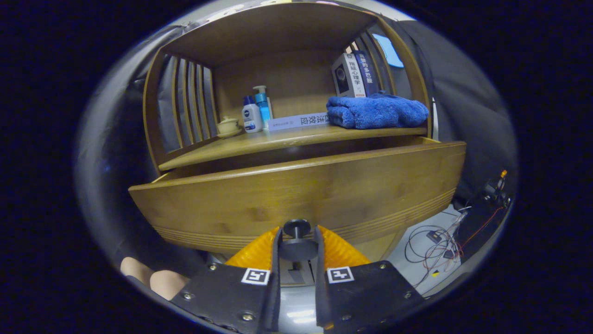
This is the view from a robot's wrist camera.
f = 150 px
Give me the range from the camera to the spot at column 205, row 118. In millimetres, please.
405
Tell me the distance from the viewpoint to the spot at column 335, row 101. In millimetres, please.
275
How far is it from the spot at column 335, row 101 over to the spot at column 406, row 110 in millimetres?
147
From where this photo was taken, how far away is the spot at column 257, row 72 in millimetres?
436
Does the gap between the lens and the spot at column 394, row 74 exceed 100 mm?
Yes.
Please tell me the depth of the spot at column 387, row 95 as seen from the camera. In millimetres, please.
268
